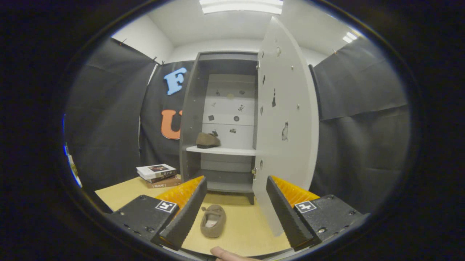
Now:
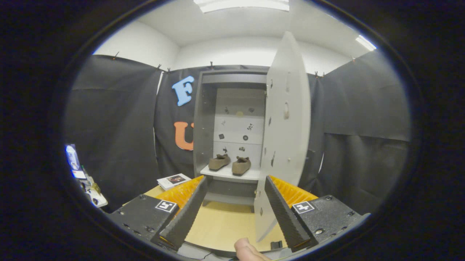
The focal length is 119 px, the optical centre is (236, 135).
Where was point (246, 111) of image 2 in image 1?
[237, 93]
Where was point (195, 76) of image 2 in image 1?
[188, 68]
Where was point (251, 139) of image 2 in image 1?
[242, 120]
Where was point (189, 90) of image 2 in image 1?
[181, 80]
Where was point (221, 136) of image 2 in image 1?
[211, 117]
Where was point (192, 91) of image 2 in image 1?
[183, 81]
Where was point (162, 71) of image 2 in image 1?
[157, 64]
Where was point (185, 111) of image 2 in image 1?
[174, 99]
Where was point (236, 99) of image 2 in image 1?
[227, 83]
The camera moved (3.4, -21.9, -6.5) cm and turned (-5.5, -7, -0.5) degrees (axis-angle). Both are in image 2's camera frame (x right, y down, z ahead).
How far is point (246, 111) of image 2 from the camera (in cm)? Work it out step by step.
In image 1: (237, 93)
Lens distortion: too large to triangulate
Depth by eye ≈ 81.8 cm
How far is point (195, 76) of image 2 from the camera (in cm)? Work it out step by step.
In image 1: (188, 68)
Lens distortion: too large to triangulate
Depth by eye ≈ 102.4 cm
